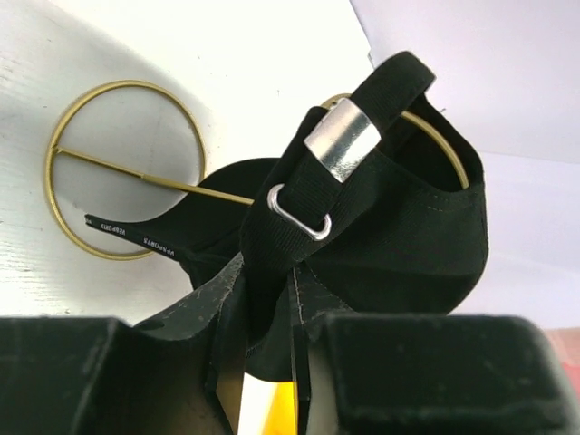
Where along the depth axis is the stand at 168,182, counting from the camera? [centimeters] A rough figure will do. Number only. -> 31
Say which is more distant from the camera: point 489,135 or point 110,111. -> point 489,135
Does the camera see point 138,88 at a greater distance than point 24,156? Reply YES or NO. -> YES
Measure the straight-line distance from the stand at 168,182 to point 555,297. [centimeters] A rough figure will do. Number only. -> 86
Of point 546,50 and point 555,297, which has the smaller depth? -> point 546,50
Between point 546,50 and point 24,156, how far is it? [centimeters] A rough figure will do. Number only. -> 64
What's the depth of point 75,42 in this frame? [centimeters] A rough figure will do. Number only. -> 23
